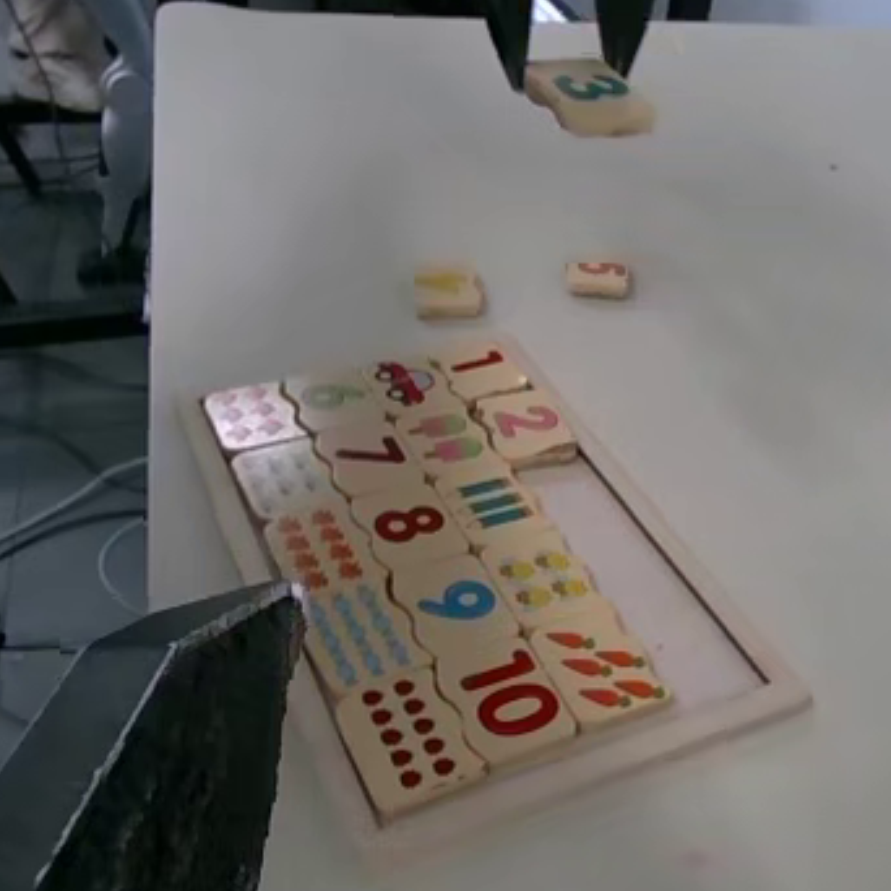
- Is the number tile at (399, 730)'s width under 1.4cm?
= nope
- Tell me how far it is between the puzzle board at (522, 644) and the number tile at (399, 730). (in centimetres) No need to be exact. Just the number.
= 4
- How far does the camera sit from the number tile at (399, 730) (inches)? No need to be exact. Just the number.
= 10
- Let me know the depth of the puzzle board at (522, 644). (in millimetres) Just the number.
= 281
